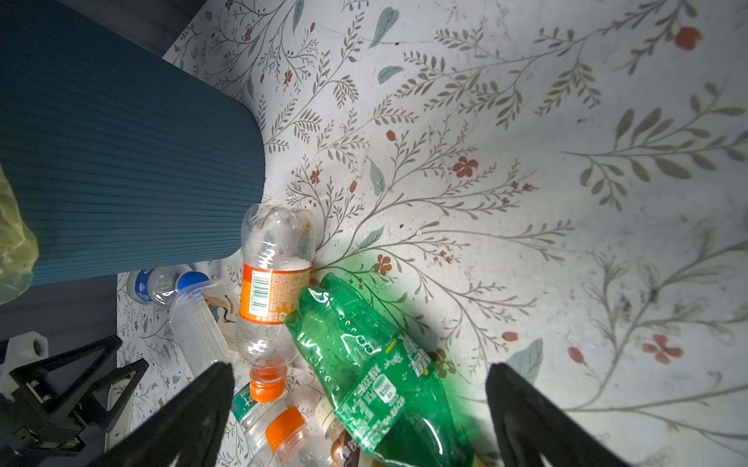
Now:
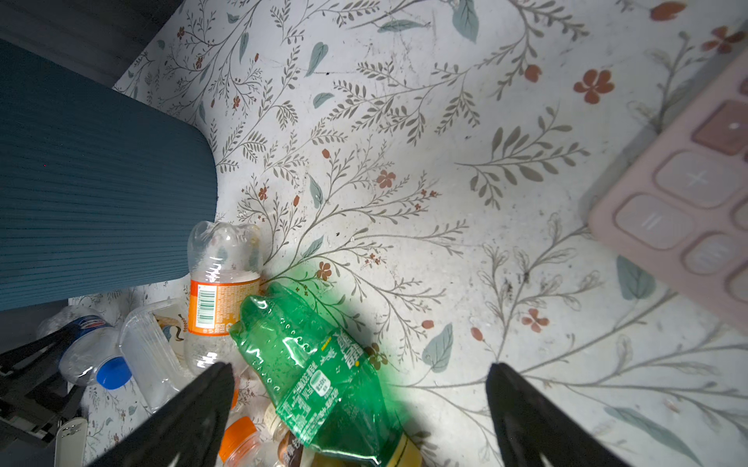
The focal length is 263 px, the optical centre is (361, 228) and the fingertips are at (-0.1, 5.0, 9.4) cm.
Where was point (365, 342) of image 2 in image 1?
[429, 347]
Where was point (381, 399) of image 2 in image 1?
[446, 411]
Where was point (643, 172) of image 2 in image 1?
out of view
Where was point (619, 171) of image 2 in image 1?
out of view
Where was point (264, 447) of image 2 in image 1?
[311, 439]
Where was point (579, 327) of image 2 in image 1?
[730, 364]
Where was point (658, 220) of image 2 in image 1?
out of view
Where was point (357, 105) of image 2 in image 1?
[433, 80]
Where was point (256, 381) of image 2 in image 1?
[303, 370]
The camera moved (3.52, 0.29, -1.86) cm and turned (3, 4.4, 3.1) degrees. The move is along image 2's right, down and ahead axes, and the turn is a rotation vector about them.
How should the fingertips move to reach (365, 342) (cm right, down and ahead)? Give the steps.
Same point in image 1: (429, 347)
Lens distortion: small
Without the rotation = (429, 347) rotated by (-3, -4.4, -3.1) degrees = (416, 358)
Parallax in x = 416 − 365 = 51 px
Pixels from centre = 416 − 361 = 55 px
Depth = (focal length × move right − pixels from centre × move ahead) / parallax = (263 × 3.52 − 55 × (-1.86)) / 51 = (925.76 − (-102.3)) / 51 = 1028.06 / 51 = 20.2 cm
Right of the camera ≈ 0.4 cm
Down from the camera ≈ 8.2 cm
Offset = (right, down, depth) − fingertips = (0.4, 8.2, 20.2) − (-0.1, 5.0, 9.4) = (0.5, 3.2, 10.8) cm
Between the fingers? no
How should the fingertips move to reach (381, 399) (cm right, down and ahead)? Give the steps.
Same point in image 1: (446, 411)
Lens distortion: small
Without the rotation = (446, 411) rotated by (-3, -4.4, -3.1) degrees = (437, 423)
Parallax in x = 437 − 381 = 56 px
Pixels from centre = 437 − 361 = 76 px
Depth = (focal length × move right − pixels from centre × move ahead) / parallax = (263 × 3.52 − 76 × (-1.86)) / 56 = (925.76 − (-141.36)) / 56 = 1067.12 / 56 = 19.1 cm
Right of the camera ≈ 1.5 cm
Down from the camera ≈ 11.7 cm
Offset = (right, down, depth) − fingertips = (1.5, 11.7, 19.1) − (-0.1, 5.0, 9.4) = (1.6, 6.7, 9.7) cm
Between the fingers? no
